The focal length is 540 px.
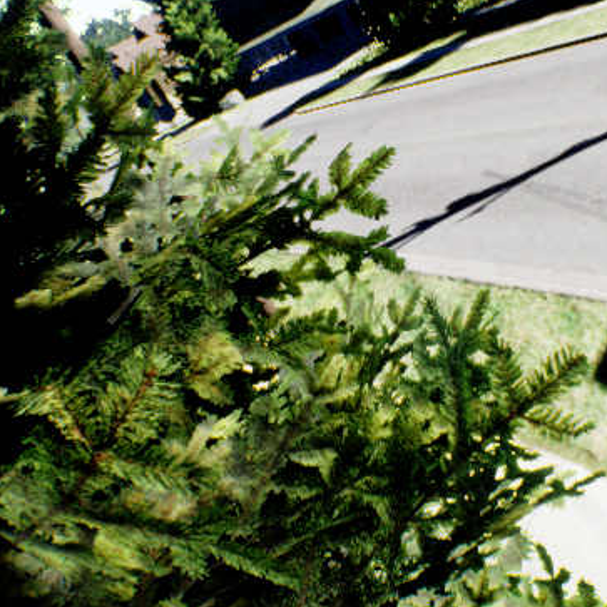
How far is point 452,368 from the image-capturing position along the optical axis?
5.20 ft

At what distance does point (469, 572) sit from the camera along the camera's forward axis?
247cm

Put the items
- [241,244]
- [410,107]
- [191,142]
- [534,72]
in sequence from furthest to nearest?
1. [191,142]
2. [410,107]
3. [534,72]
4. [241,244]

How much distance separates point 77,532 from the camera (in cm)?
227

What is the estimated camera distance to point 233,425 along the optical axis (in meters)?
2.35

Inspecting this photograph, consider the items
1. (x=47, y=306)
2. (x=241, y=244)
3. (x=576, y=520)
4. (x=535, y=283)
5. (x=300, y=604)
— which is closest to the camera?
(x=300, y=604)

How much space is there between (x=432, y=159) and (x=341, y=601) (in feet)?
36.2

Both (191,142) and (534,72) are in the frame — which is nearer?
(534,72)

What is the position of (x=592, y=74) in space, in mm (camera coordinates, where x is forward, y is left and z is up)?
(10501, -6286, 4973)

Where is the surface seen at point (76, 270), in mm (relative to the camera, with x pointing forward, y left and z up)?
(2208, 880, 148)

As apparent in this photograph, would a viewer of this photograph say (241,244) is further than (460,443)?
Yes

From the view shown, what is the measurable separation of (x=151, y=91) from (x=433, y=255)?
54.5 metres

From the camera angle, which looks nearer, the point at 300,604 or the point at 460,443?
the point at 460,443

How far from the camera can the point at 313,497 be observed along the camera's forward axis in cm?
181

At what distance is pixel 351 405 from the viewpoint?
71.6 inches

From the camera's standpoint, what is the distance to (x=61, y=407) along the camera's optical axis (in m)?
1.16

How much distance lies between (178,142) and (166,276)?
3908 centimetres

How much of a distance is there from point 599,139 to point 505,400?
879cm

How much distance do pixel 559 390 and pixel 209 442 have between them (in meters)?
1.92

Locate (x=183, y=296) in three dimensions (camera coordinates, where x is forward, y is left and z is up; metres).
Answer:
(1.94, 0.41, 0.04)

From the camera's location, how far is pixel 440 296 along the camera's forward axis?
24.3 ft

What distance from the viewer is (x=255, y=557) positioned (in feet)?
4.07

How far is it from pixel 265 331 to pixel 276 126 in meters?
24.2
